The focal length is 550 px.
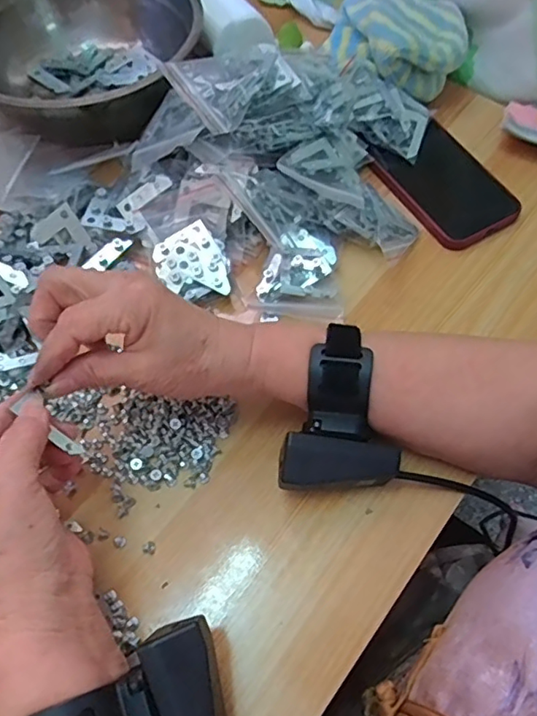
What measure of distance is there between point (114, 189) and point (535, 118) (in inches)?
13.92

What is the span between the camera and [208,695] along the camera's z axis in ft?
0.797

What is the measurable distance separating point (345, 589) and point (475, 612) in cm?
11.3

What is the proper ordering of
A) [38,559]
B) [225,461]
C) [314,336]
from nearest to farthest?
1. [38,559]
2. [314,336]
3. [225,461]

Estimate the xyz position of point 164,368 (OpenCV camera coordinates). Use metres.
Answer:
(-0.054, 0.008, 0.297)

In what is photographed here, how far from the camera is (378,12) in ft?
1.652

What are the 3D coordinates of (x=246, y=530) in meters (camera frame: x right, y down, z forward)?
(-0.013, 0.108, 0.327)

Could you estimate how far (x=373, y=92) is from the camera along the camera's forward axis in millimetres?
486

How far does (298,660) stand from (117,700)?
0.101 m

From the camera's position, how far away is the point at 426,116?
0.478m

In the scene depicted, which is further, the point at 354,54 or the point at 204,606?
the point at 354,54

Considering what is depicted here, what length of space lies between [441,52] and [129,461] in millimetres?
421

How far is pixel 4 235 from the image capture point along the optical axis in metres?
0.450

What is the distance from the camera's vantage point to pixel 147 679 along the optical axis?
24.2 centimetres

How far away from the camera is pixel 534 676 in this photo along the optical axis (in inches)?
6.82

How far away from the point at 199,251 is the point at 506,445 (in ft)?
0.845

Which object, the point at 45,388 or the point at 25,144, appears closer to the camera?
the point at 45,388

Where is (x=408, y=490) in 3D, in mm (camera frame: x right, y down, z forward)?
(90, 86, 336)

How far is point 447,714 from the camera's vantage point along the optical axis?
7.32 inches

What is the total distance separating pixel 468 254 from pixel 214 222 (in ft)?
0.660

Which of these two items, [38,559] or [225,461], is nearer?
[38,559]

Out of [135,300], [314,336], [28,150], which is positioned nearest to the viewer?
[135,300]

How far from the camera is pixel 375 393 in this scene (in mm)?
311
